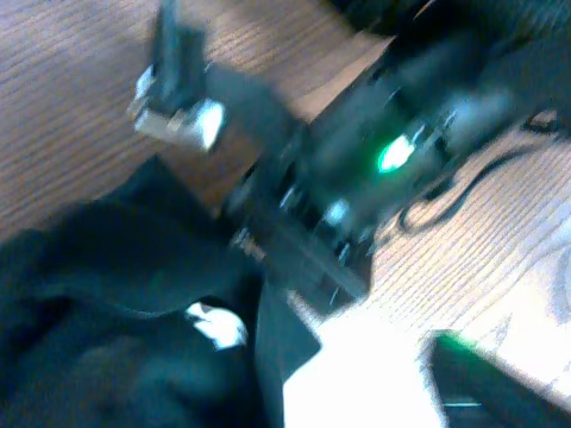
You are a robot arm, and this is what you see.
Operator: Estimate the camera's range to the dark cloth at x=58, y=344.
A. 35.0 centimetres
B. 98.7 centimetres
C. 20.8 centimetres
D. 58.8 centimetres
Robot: C.
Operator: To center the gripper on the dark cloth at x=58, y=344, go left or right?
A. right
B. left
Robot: B.
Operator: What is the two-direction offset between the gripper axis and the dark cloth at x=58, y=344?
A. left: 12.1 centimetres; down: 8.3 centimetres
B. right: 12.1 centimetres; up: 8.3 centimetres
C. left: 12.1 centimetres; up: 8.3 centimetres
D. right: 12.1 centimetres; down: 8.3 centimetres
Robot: A.
